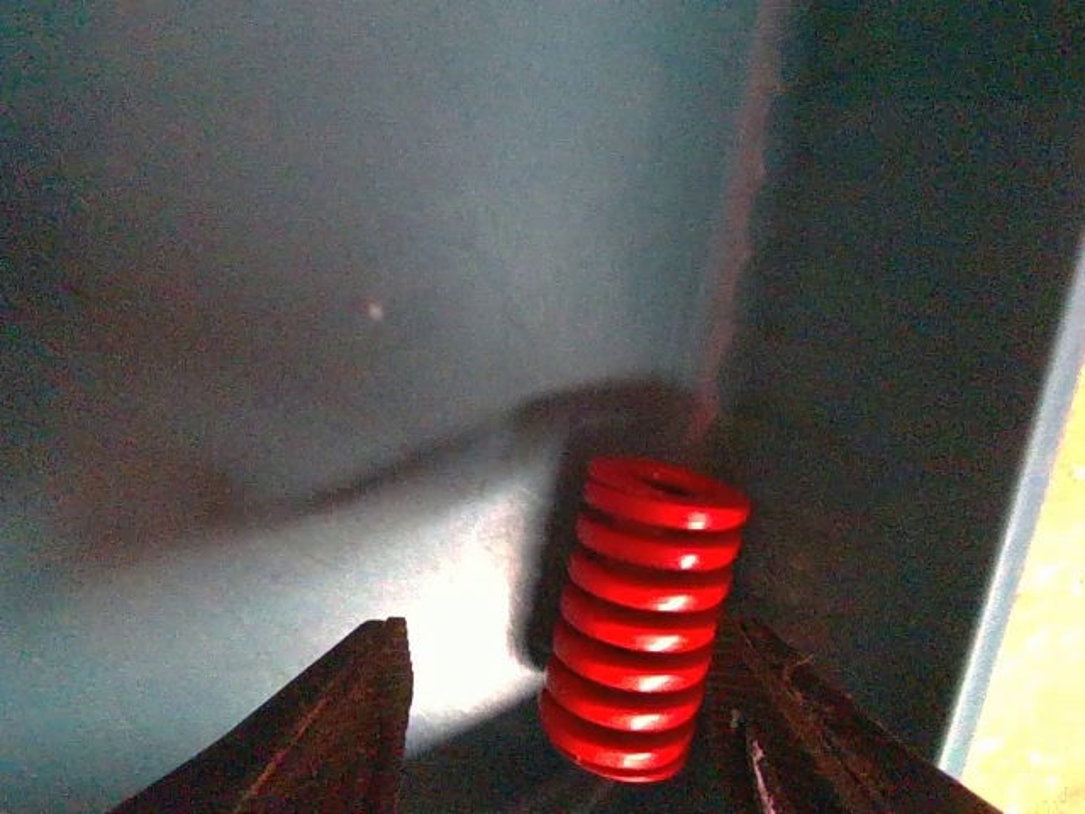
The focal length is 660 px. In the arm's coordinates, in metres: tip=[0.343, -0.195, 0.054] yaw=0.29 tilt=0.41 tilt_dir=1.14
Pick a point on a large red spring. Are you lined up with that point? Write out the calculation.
Large red spring: at (656, 526)
Where the gripper would land: (509, 562)
Error right in the picture ~ 0.021 m
Error up in the picture ~ 0.012 m
Picture right, in the arm's axes = (cos(yaw), sin(yaw)) = (cos(0.29), sin(0.29)) = (0.958, 0.286)
Picture up, in the arm's axes = (-sin(yaw), cos(yaw)) = (-0.286, 0.958)
Move = error right * picture right + error up * picture up = 0.021 * (0.958, 0.286) + 0.012 * (-0.286, 0.958) = (0.017, 0.018) m
Target = tip + move = (0.343, -0.195) + (0.017, 0.018) = (0.360, -0.177) m
Length of the move = sqrt(0.017**2 + 0.018**2) = 0.025 m
Lined up (within 0.02 m)? 0.025 >= 0.02, so no
